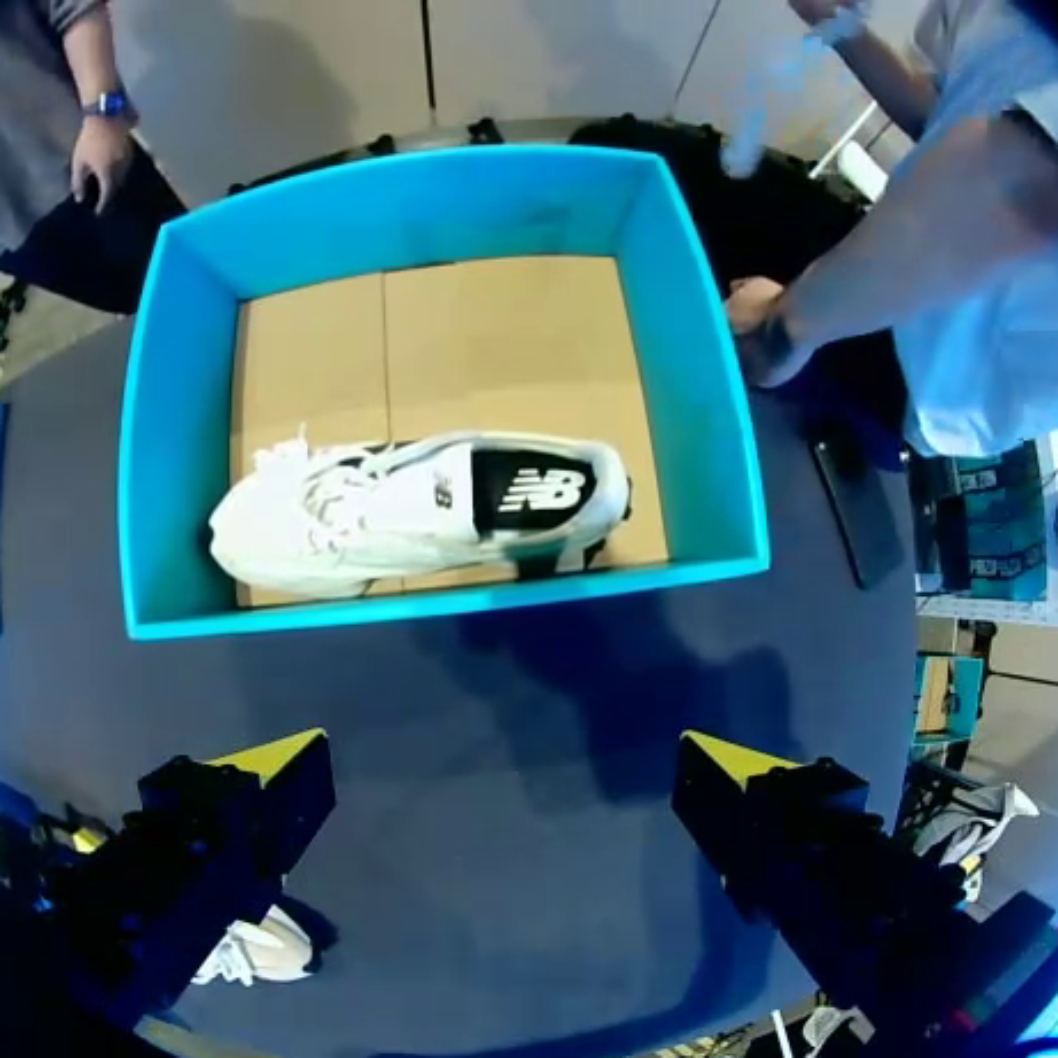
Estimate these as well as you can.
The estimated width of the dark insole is 4.3 cm.
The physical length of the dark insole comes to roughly 6.3 cm.
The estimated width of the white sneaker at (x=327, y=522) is 7.7 cm.
